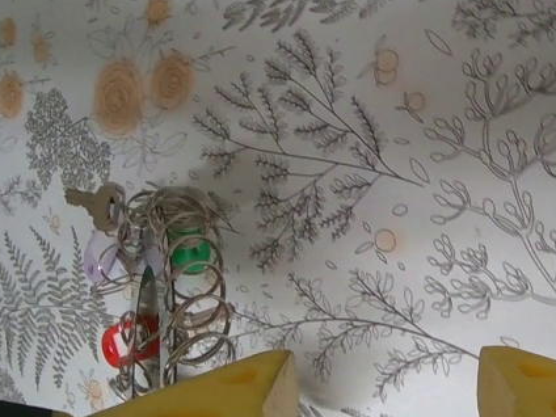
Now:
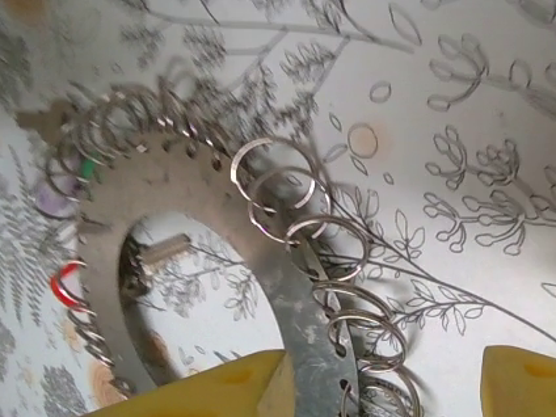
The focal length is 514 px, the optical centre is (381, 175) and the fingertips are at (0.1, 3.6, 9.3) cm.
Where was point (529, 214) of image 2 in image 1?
[493, 292]
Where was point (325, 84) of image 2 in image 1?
[361, 201]
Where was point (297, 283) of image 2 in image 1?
[325, 340]
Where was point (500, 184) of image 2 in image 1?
[475, 272]
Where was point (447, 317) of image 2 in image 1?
[437, 363]
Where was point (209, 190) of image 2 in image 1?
[258, 270]
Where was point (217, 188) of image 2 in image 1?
[265, 268]
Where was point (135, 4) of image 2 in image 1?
[219, 133]
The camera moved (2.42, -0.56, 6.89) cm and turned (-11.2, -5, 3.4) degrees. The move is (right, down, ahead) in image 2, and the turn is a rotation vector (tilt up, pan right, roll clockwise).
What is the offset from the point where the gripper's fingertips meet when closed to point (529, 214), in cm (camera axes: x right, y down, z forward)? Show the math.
In image 1: (493, 292)
Lens distortion: small
Corrected for the turn = (493, 292) rotated by (11.2, 5, -3.4) degrees = (542, 183)
Shift in y = 183 - 214 = -31 px
Pixels from centre = 183 - 175 = 8 px
Depth = (focal length * move down - pixels from centre * move ahead) / shift = (514 * (-0.56) - 8 * 6.89) / (-31) = (-287.84 - 55.12) / (-31) = -342.96 / (-31) = 11.1 cm
Right of the camera = (x - centre x) * depth / focal length = (529 - 381) * 11.1 / 514 = 3.2 cm
Down from the camera = (y - centre y) * depth / focal length = (214 - 175) * 11.1 / 514 = 0.8 cm
Offset = (right, down, depth) - fingertips = (3.2, 0.8, 11.1) - (0.1, 3.6, 9.3) = (3.1, -2.8, 1.8) cm
Between the fingers? no
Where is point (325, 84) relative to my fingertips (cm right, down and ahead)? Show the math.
In image 1: (361, 201)
Lens distortion: small
Corrected for the turn = (361, 201) rotated by (11.2, 5, -3.4) degrees = (405, 100)
Shift in x = 405 - 325 = 80 px
Pixels from centre = 405 - 381 = 24 px
Depth = (focal length * move right - pixels from centre * move ahead) / shift = (514 * 2.42 - 24 * 6.89) / 80 = (1243.88 - 165.36) / 80 = 1078.52 / 80 = 13.5 cm
Right of the camera = (x - centre x) * depth / focal length = (325 - 381) * 13.5 / 514 = -1.5 cm
Down from the camera = (y - centre y) * depth / focal length = (84 - 175) * 13.5 / 514 = -2.4 cm
Offset = (right, down, depth) - fingertips = (-1.5, -2.4, 13.5) - (0.1, 3.6, 9.3) = (-1.6, -6.0, 4.2) cm
Between the fingers? no
